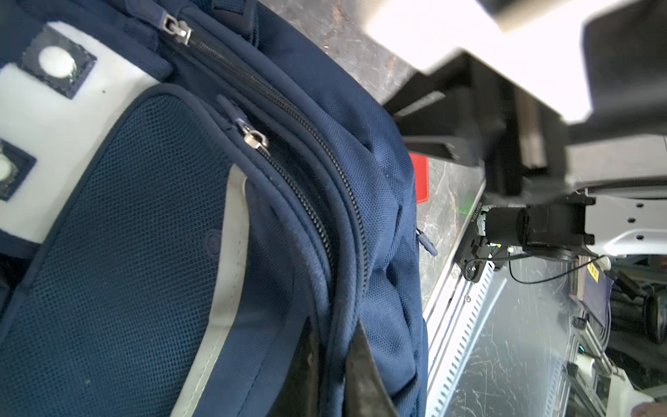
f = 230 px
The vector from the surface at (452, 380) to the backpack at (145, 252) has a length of 47.2 cm.
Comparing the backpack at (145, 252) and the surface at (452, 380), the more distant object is the surface at (452, 380).
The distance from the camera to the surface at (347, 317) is 7.2 cm.
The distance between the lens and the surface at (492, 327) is 44.8 cm.
